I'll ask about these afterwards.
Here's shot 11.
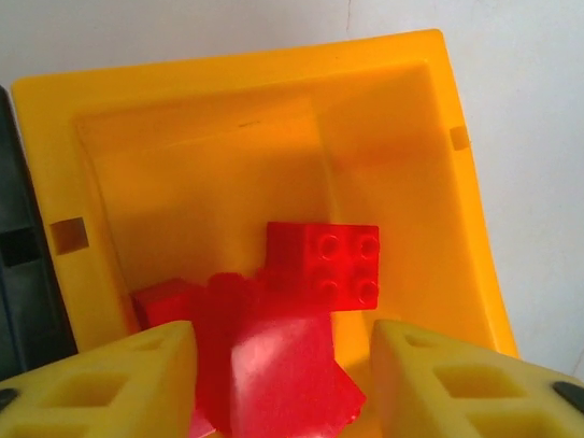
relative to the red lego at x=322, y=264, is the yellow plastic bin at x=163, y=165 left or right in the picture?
left
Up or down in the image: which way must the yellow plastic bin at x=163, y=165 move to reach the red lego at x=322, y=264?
down
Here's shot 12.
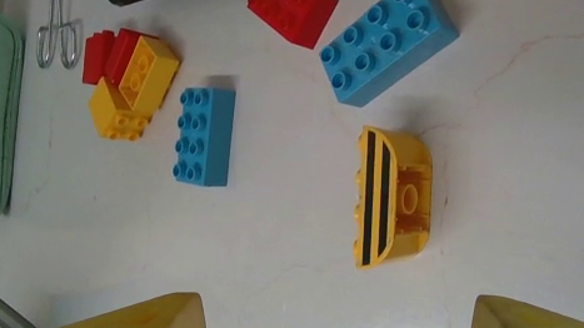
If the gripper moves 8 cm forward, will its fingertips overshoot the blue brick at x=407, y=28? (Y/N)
N.
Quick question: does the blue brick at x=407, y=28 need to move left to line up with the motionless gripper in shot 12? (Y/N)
Y.
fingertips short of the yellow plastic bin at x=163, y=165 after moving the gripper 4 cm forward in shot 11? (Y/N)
Y.
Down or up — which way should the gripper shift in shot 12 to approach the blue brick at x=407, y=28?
up
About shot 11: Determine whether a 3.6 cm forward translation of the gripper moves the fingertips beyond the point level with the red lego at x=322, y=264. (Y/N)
N.
